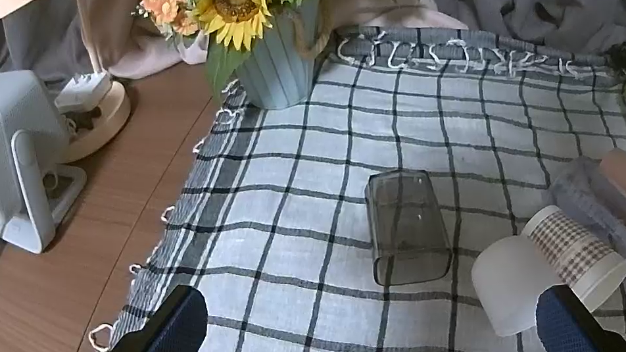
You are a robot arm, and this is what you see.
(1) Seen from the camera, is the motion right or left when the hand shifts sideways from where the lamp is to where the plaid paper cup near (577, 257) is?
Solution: right
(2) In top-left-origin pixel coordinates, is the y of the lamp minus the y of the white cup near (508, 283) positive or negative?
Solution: negative
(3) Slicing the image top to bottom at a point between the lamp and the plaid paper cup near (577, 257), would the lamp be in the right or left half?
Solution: left
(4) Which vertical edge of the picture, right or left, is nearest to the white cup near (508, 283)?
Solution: right
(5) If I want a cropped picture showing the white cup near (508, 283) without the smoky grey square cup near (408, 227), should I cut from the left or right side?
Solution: left
